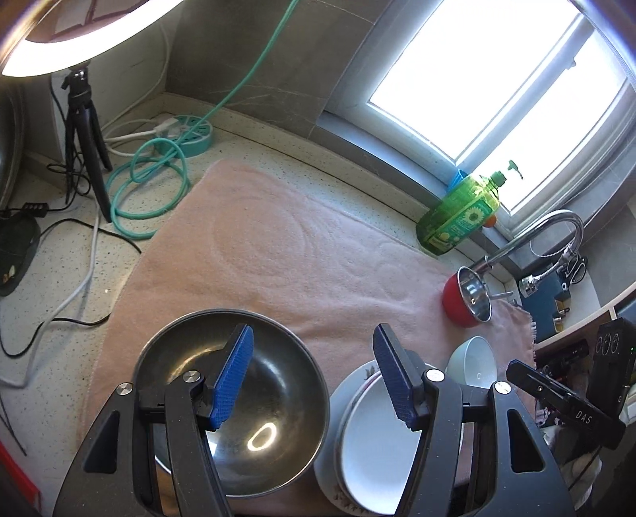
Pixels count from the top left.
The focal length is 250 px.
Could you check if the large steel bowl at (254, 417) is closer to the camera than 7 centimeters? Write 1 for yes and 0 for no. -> 0
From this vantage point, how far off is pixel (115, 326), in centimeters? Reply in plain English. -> In camera coordinates, pixel (115, 326) has a depth of 17.2 centimeters.
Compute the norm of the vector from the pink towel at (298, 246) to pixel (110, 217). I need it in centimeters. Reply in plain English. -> The direct distance between the pink towel at (298, 246) and pixel (110, 217) works out to 26.7 centimeters.
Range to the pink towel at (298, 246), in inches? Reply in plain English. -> From where the picture was taken, the pink towel at (298, 246) is about 12.5 inches away.
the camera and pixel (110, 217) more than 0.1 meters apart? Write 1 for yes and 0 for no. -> 1
